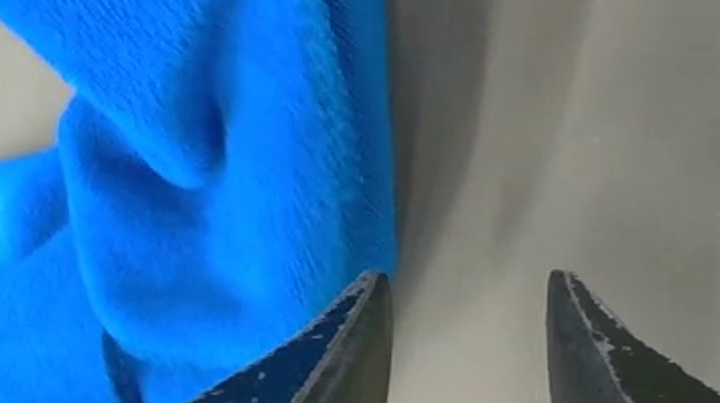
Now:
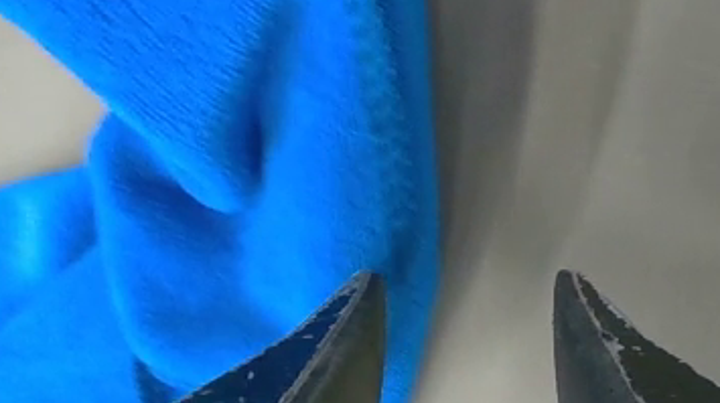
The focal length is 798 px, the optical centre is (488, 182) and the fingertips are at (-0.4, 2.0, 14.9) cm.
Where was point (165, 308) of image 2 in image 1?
[130, 282]
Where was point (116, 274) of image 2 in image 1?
[85, 251]
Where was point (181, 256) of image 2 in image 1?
[147, 232]
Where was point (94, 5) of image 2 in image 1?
out of view
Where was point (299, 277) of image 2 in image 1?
[257, 249]
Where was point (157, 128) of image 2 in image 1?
[111, 101]
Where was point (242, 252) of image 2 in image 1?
[207, 227]
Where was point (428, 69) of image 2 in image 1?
[384, 50]
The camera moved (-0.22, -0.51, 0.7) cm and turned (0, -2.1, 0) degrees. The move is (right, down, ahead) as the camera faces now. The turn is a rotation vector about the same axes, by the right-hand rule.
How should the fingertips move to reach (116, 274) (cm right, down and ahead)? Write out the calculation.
In image 1: (85, 251)
Lens distortion: small
Corrected for the turn = (85, 251) rotated by (0, 2.1, 0) degrees = (121, 250)
Shift in y = 250 − 274 = -24 px
Pixels from centre = 250 − 182 = 68 px
Depth = (focal length × move down − pixels from centre × move ahead) ÷ shift = (798 × (-0.51) − 68 × 0.7) ÷ (-24) = (-406.98 − 47.6) ÷ (-24) = -454.58 ÷ (-24) = 18.9 cm
Right of the camera = (x − centre x) × depth ÷ focal length = (116 − 488) × 18.9 ÷ 798 = -8.8 cm
Down from the camera = (y − centre y) × depth ÷ focal length = (274 − 182) × 18.9 ÷ 798 = 2.2 cm
From the fingertips = (right, down, depth) − fingertips = (-8.8, 2.2, 18.9) − (-0.4, 2.0, 14.9) = (-8.4, 0.2, 4.0) cm
Between the fingers? no
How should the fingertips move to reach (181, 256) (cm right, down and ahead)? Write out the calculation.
In image 1: (147, 232)
Lens distortion: small
Corrected for the turn = (147, 232) rotated by (0, 2.1, 0) degrees = (181, 231)
Shift in y = 231 − 256 = -25 px
Pixels from centre = 231 − 182 = 49 px
Depth = (focal length × move down − pixels from centre × move ahead) ÷ shift = (798 × (-0.51) − 49 × 0.7) ÷ (-25) = (-406.98 − 34.3) ÷ (-25) = -441.28 ÷ (-25) = 17.7 cm
Right of the camera = (x − centre x) × depth ÷ focal length = (181 − 488) × 17.7 ÷ 798 = -6.8 cm
Down from the camera = (y − centre y) × depth ÷ focal length = (256 − 182) × 17.7 ÷ 798 = 1.6 cm
From the fingertips = (right, down, depth) − fingertips = (-6.8, 1.6, 17.7) − (-0.4, 2.0, 14.9) = (-6.4, -0.4, 2.8) cm
Between the fingers? no
